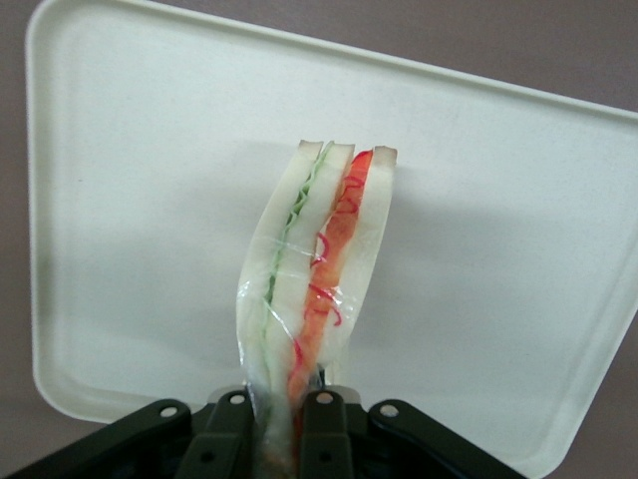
<question>I need the actual distance from the surface at x=465, y=451 to the sandwich at x=314, y=299, not the on-screen one.</question>
<answer>61 mm.</answer>
<question>Check: the sandwich at x=314, y=299 nearer than 60 mm to camera? Write 1 for yes and 0 for no.</question>
<answer>0</answer>
<question>Find the depth of the surface at x=229, y=30.</question>
<answer>207 mm.</answer>
<question>Tell me if the surface at x=422, y=325 is beyond 540 mm from the camera. Write 1 for yes and 0 for no.</question>
<answer>0</answer>
<question>Find the distance between the surface at x=567, y=117 and the camera.</question>
<answer>222 mm.</answer>
<question>Which is nearer to the camera, would you say: the surface at x=465, y=451 or the surface at x=235, y=375?</question>
<answer>The surface at x=465, y=451.</answer>
<question>Would you say the surface at x=170, y=79 sits under 100 mm away from the camera? Write 1 for yes and 0 for no.</question>
<answer>0</answer>
